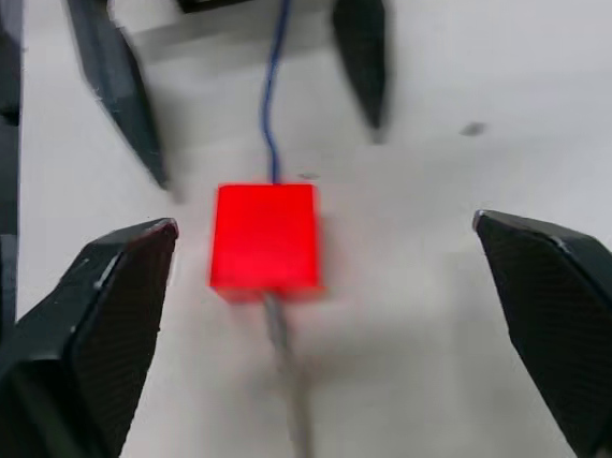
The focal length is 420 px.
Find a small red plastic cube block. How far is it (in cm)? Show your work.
Location: (266, 222)
Endpoints: (264, 185), (266, 292)
Size in pixels = sqrt((266 - 264)^2 + (292 - 185)^2) = 107 px
Physical size: about 3.0 cm
Distance from the camera = focal length * physical size / size in pixels = 420 * 3.0 / 107 = 11.8 cm
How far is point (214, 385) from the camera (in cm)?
11.5
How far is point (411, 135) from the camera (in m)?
0.154
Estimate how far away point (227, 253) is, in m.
0.113
